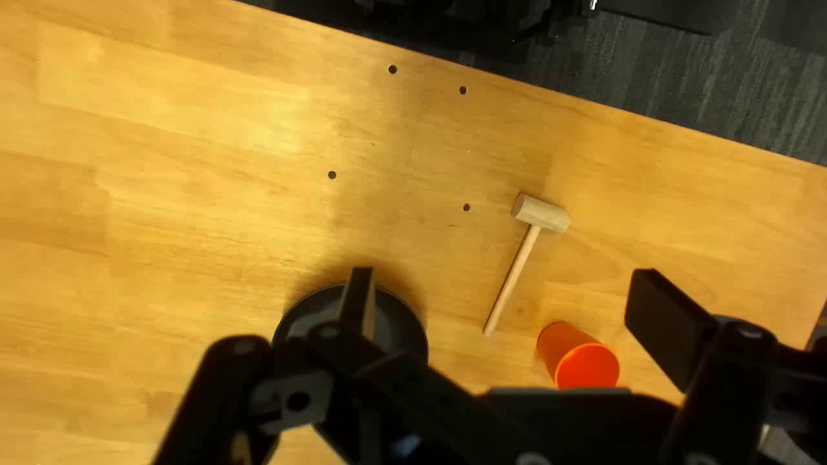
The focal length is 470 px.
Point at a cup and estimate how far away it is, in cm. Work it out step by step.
Location: (563, 349)
Edges: (540, 356), (613, 353)
Apparent size = √((613 - 540)² + (356 - 353)²) = 73 px
Real size ≈ 8.4 cm
Depth = focal length · real size / apparent size = 470 · 8.4 / 73 = 54.1 cm
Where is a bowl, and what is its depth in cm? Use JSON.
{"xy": [402, 323], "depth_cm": 56.8}
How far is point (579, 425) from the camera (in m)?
0.086
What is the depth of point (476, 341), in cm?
59.6
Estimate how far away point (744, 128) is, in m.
1.549
